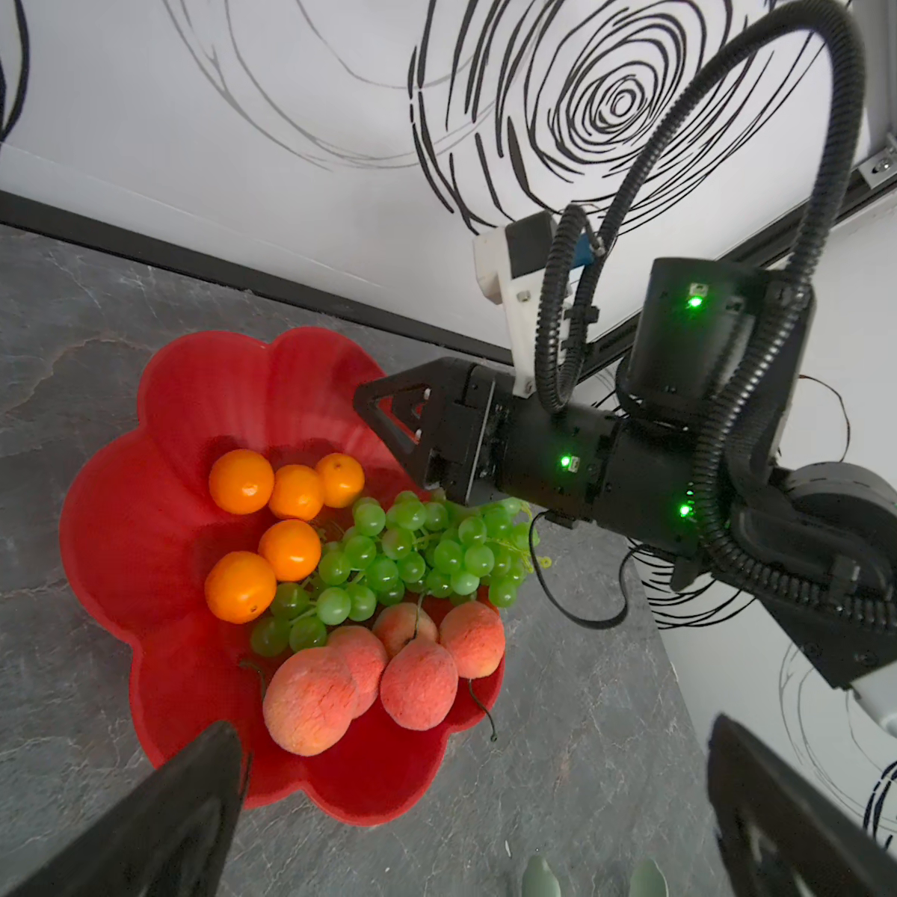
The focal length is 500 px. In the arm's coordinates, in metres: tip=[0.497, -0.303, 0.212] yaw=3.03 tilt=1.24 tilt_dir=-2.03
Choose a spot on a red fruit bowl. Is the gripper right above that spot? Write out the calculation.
Red fruit bowl: at (229, 390)
Going straight down, the gripper lands at: (132, 807)
Offset right in the image ≈ -0.026 m, after correcting for the viewing angle (in raw pixels, the point is right of the landing spot)
Offset up in the image ≈ 0.177 m
Image right, in the arm's axes = (cos(yaw), sin(yaw)) = (cos(3.03), sin(3.03)) = (-0.994, 0.111)
Image up, in the arm's axes = (-sin(yaw), cos(yaw)) = (-0.111, -0.994)
Move = offset right * image right + offset up * image up = -0.026 * (-0.994, 0.111) + 0.177 * (-0.111, -0.994) = (0.006, -0.179) m
Target = tip + move = (0.497, -0.303) + (0.006, -0.179) = (0.503, -0.482) m
Distance to move = sqrt(0.006^2 + (-0.179)^2) = 0.179 m
Lined up (within 0.02 m)? 0.179 >= 0.02, so no
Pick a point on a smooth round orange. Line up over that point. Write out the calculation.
Smooth round orange: at (239, 587)
Going straight down, the gripper lands at: (132, 807)
Offset right in the image ≈ 0.009 m
Offset up in the image ≈ 0.083 m
Image right, in the arm's axes = (cos(yaw), sin(yaw)) = (cos(3.03), sin(3.03)) = (-0.994, 0.111)
Image up, in the arm's axes = (-sin(yaw), cos(yaw)) = (-0.111, -0.994)
Move = offset right * image right + offset up * image up = 0.009 * (-0.994, 0.111) + 0.083 * (-0.111, -0.994) = (-0.018, -0.082) m
Target = tip + move = (0.497, -0.303) + (-0.018, -0.082) = (0.479, -0.385) m
Distance to move = sqrt((-0.018)^2 + (-0.082)^2) = 0.084 m
Lined up before the move (within 0.02 m)? 0.084 >= 0.02, so no
